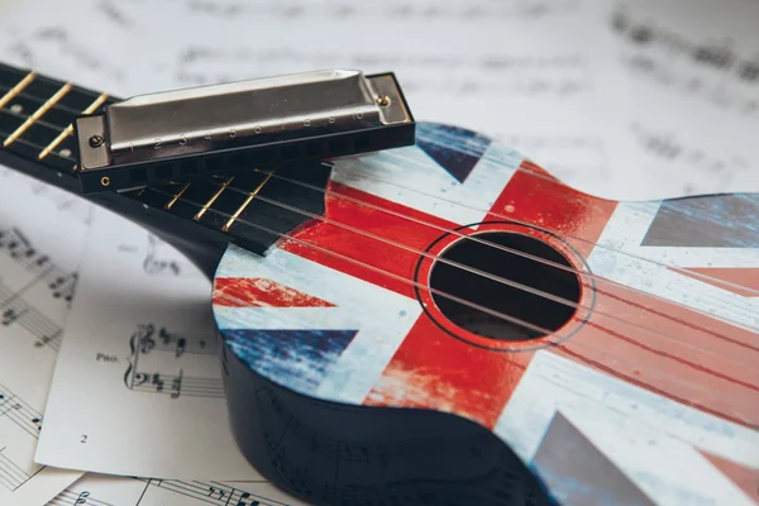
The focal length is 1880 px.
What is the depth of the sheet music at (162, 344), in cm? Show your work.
Edges: (100, 207), (100, 473)
Real size ≈ 8.4 cm
Apparent size = 473 - 207 = 266 px
Distance = focal length × real size / apparent size = 1880 × 8.4 / 266 = 59.4 cm
